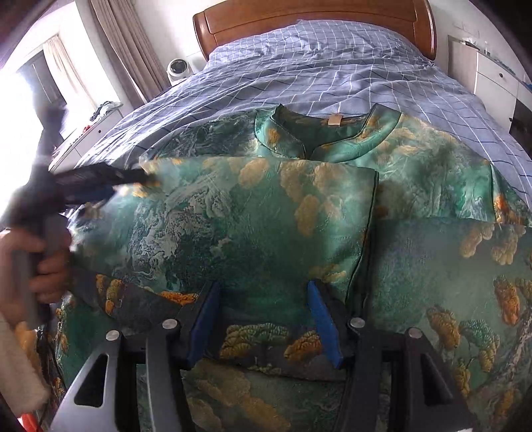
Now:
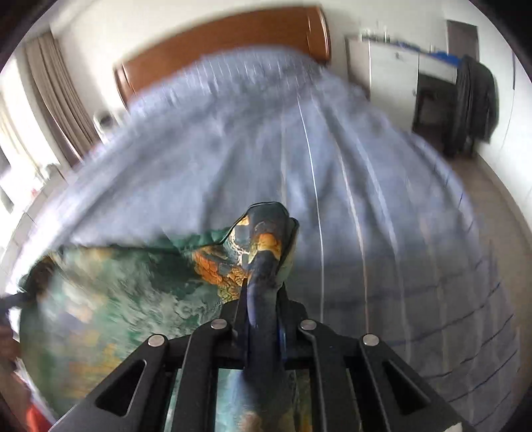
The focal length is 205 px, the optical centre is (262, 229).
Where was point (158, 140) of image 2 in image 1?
[263, 80]
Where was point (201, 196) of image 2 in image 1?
hidden
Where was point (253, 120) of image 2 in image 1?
[401, 91]
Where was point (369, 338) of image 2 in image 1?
on the gripper
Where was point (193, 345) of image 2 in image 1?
on the gripper
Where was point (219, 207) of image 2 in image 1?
hidden
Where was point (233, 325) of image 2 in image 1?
on the gripper
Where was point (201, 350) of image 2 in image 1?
on the gripper
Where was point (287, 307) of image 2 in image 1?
on the gripper
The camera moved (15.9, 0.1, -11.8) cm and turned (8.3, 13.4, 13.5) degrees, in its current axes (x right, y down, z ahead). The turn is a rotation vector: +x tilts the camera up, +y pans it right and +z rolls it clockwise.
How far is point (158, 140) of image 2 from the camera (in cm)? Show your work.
Same point in image 1: (263, 80)
Lens distortion: too large to triangulate
Depth ≈ 54.7 cm
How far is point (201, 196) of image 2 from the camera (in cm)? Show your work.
Same point in image 1: hidden, so can't triangulate
Depth ≈ 31.7 cm
